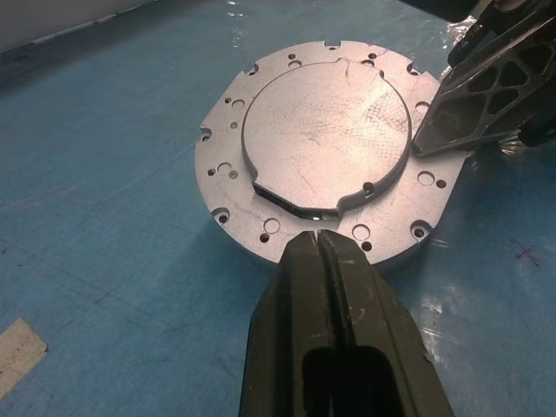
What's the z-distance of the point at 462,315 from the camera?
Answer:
113 millimeters
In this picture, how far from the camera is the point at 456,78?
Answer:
114 millimeters
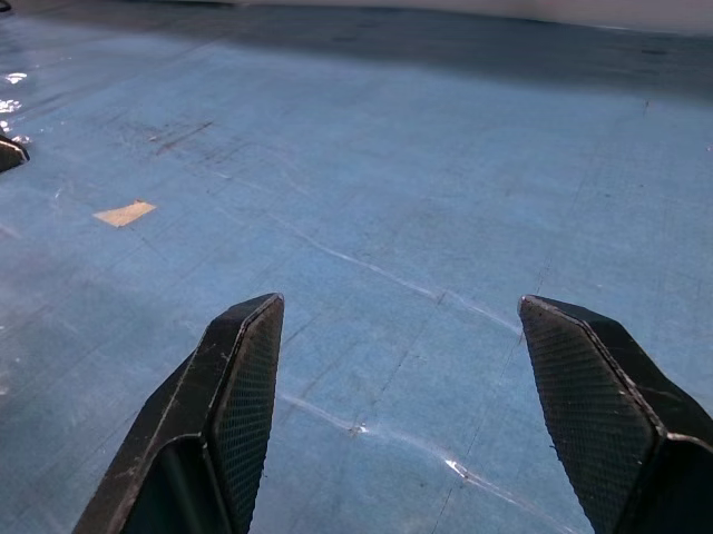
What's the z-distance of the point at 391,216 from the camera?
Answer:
237 millimeters
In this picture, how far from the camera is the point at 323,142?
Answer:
308 millimeters
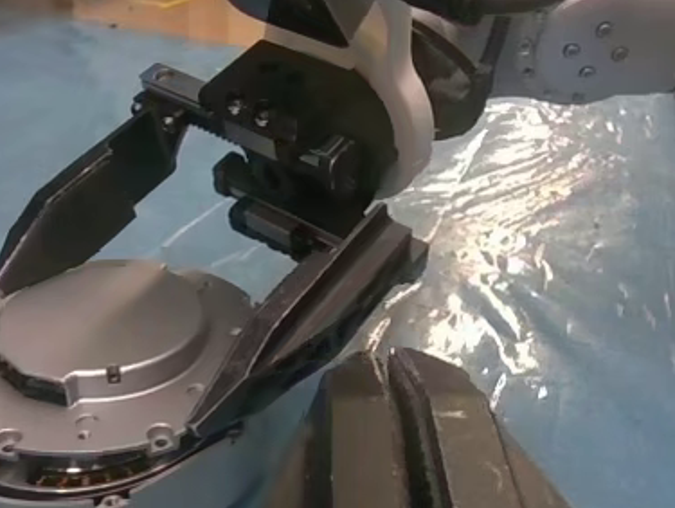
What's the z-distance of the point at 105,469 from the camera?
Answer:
155 millimeters
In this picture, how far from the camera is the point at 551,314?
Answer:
292 millimeters
